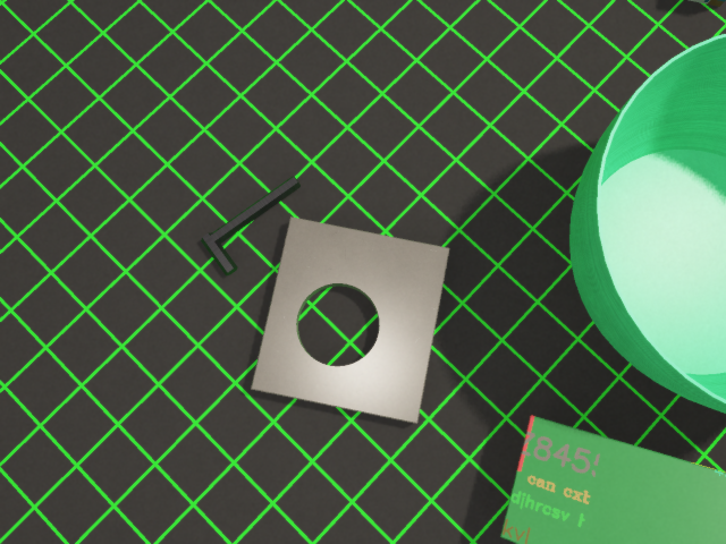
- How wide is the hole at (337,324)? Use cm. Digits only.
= 3.8
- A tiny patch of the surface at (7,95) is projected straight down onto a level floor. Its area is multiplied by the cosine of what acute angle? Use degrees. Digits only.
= 0
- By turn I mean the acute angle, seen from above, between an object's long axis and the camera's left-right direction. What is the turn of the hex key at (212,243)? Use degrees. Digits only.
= 37
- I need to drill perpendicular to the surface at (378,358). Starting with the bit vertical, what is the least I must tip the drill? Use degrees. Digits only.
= 0
